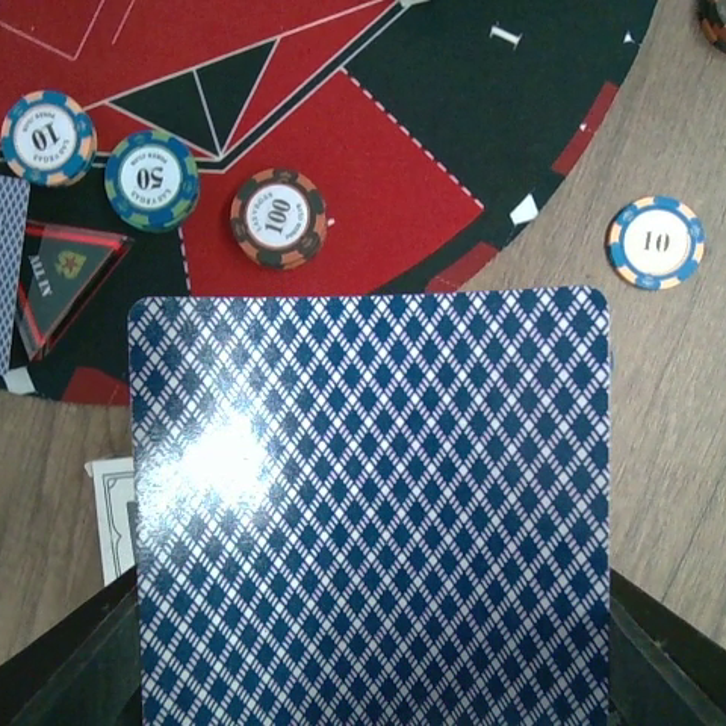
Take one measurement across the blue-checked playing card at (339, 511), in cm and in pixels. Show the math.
True size ≈ 5.6 cm
Opposite edges: (139, 517), (607, 505)
Apparent size = √((607 − 139)² + (517 − 505)²) = 468 px
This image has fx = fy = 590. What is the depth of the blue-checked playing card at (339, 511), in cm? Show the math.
Distance from the camera = focal length × true size / apparent size = 590 × 5.6 / 468 = 7.1 cm
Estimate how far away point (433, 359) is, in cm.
7.1
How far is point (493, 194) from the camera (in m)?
0.26
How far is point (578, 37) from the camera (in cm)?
25.2
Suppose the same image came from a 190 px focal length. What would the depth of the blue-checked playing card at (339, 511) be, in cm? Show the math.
Distance from the camera = focal length × true size / apparent size = 190 × 5.6 / 468 = 2.3 cm
